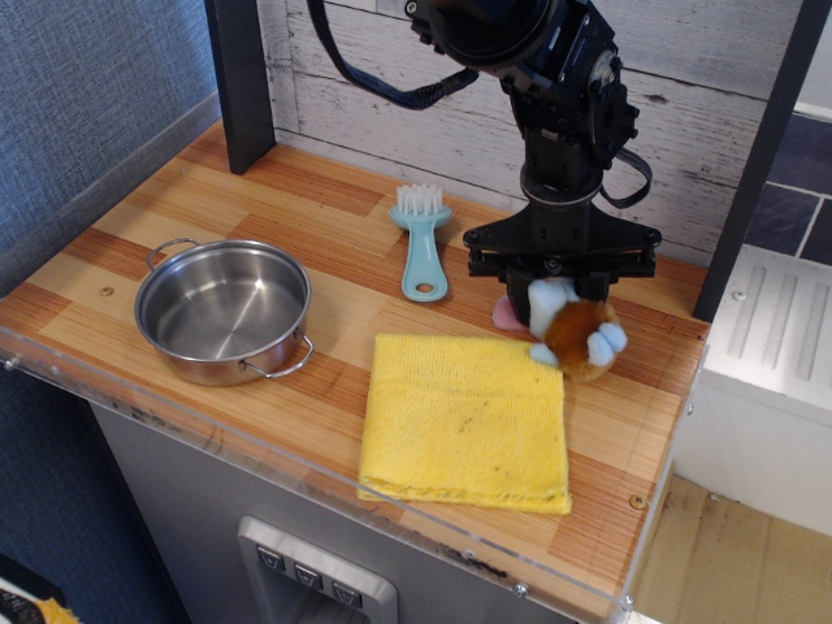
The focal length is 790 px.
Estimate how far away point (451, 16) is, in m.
0.26
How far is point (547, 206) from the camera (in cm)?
37.9
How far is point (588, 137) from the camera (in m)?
0.36
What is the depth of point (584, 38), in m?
0.30
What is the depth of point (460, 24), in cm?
26.5
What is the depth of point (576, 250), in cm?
41.3
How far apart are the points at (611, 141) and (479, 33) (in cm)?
11.9
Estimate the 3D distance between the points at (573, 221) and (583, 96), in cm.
8.3
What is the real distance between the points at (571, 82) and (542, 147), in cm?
5.6
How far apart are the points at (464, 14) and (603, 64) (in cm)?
10.1
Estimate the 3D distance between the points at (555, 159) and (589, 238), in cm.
6.8
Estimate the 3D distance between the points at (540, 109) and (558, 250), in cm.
8.0
